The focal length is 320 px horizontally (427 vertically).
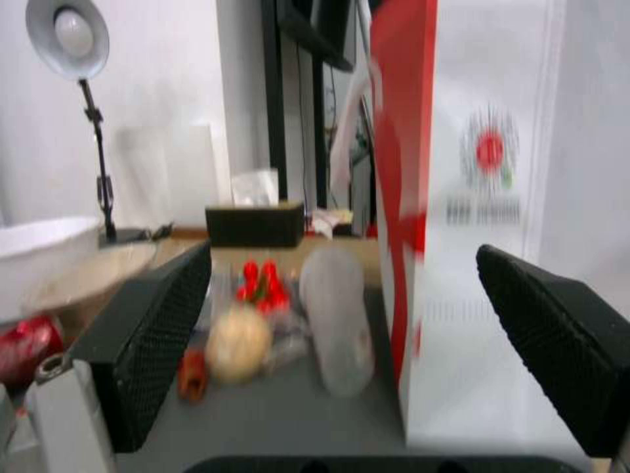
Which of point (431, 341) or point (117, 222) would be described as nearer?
point (431, 341)

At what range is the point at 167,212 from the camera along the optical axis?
95.2cm

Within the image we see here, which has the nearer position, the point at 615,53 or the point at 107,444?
the point at 107,444

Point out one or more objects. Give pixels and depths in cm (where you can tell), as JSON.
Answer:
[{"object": "wrapped beige ball", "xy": [237, 343], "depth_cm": 36.1}, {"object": "white-and-red takeout bag", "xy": [485, 198], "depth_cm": 23.0}, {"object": "tipped clear plastic cup", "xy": [338, 315]}]

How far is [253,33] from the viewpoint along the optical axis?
36.85 inches

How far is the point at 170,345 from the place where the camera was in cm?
8.7

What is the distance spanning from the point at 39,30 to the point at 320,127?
100.0 centimetres

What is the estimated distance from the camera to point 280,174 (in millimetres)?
968

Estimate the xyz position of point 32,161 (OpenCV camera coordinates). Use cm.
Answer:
(-94.4, -19.3, 105.1)

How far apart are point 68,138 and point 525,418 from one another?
49.06 inches

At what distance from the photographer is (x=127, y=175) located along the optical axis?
963 millimetres

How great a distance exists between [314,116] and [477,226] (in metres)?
1.214

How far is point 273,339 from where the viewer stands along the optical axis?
423mm

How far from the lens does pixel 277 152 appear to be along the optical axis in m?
0.939

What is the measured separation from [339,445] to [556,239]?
217mm

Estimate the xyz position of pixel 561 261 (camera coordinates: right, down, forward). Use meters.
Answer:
(0.180, 0.012, 0.233)

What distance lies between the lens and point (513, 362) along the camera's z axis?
9.91 inches

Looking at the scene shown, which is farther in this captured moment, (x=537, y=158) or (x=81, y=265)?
(x=81, y=265)
